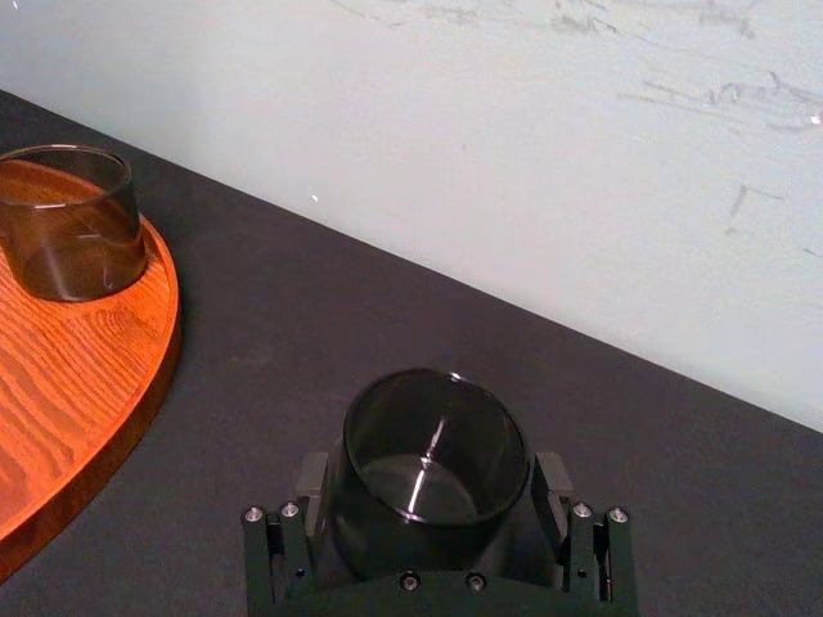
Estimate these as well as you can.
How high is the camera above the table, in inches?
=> ~7.9 in.
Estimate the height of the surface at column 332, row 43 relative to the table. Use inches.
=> ~5.0 in.
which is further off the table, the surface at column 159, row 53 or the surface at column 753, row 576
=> The surface at column 159, row 53.
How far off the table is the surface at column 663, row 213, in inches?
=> ~3.6 in.
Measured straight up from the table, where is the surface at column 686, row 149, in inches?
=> ~5.1 in.
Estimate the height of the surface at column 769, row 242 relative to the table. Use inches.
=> ~3.8 in.
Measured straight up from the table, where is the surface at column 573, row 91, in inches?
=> ~5.5 in.
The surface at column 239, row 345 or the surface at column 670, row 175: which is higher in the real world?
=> The surface at column 670, row 175.
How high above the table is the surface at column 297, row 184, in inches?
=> ~0.9 in.
